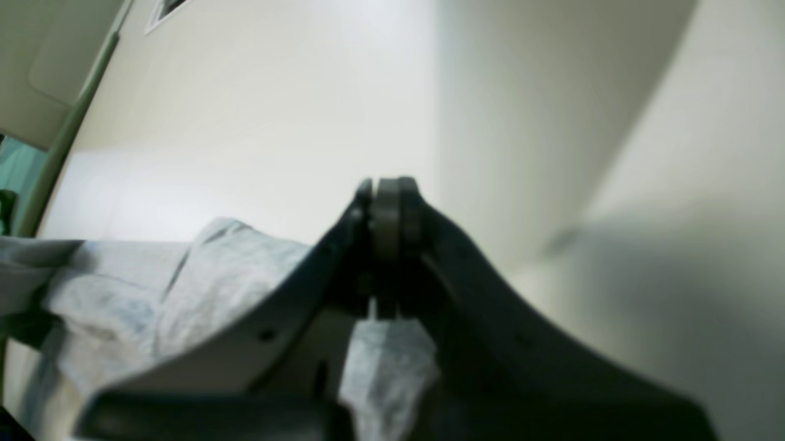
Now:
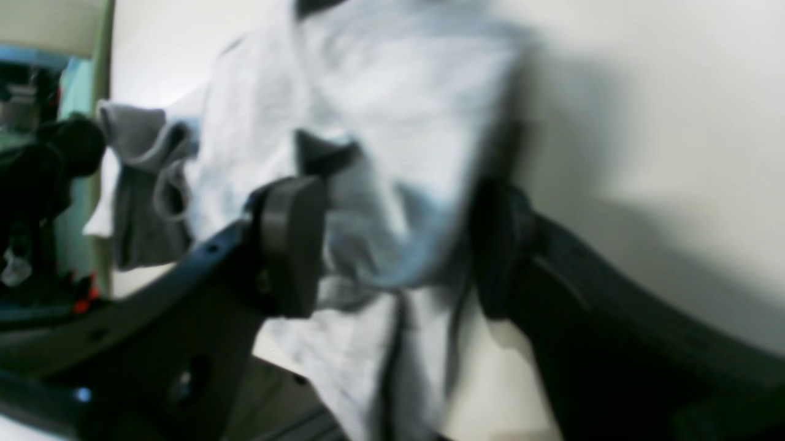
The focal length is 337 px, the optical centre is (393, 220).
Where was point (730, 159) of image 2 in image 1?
out of view
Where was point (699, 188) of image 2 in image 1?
out of view
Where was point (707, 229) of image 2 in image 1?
out of view
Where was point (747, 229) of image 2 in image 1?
out of view
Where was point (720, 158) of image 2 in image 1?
out of view
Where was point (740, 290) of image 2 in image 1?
out of view
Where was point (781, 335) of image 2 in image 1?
out of view
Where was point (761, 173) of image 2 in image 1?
out of view
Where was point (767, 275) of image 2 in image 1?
out of view
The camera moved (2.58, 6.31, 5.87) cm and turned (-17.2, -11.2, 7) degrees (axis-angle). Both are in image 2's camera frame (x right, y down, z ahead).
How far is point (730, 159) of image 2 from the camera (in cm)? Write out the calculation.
Match in image 1: out of view, so can't triangulate
Depth: about 8.3 cm
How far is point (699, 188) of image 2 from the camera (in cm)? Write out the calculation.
Match in image 1: out of view, so can't triangulate
Depth: about 8.7 cm
